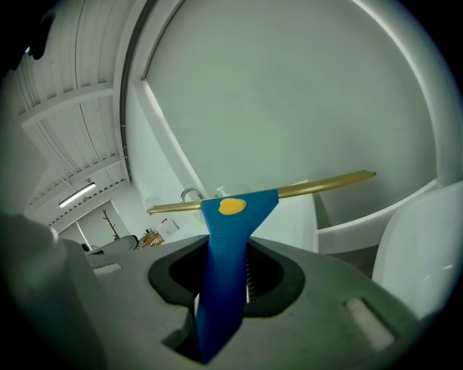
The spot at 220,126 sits 58 centimetres from the camera.
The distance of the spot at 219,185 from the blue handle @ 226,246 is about 70 centimetres.
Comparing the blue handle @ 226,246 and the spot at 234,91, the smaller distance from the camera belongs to the blue handle @ 226,246.
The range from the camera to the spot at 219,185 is 79 centimetres.
